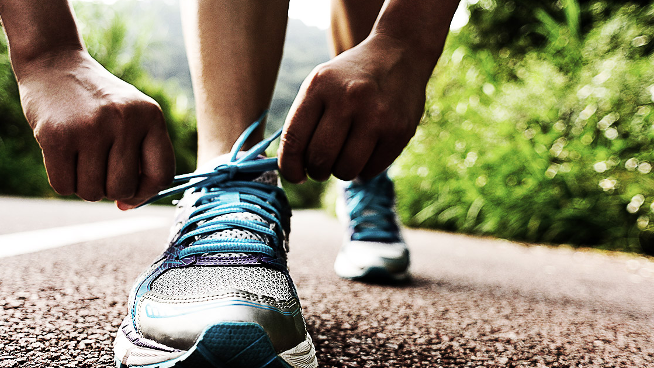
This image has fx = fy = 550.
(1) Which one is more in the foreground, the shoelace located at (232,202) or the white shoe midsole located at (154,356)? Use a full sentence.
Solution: Between the shoelace located at (232,202) and the white shoe midsole located at (154,356), the one closer to the camera is the white shoe midsole.
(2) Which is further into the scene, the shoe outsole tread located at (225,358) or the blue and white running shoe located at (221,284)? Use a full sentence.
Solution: Between the shoe outsole tread located at (225,358) and the blue and white running shoe located at (221,284), the more distant from the lens is the blue and white running shoe.
